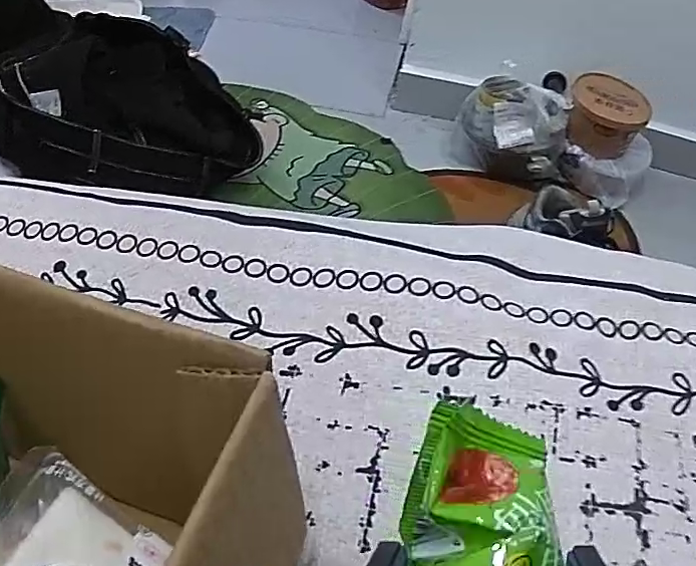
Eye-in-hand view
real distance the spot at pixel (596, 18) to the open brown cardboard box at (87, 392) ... 45.2 inches
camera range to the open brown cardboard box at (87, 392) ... 8.0 inches
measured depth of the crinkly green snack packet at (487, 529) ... 5.0 inches
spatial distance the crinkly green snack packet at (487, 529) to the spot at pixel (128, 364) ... 4.3 inches
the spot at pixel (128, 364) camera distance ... 7.6 inches
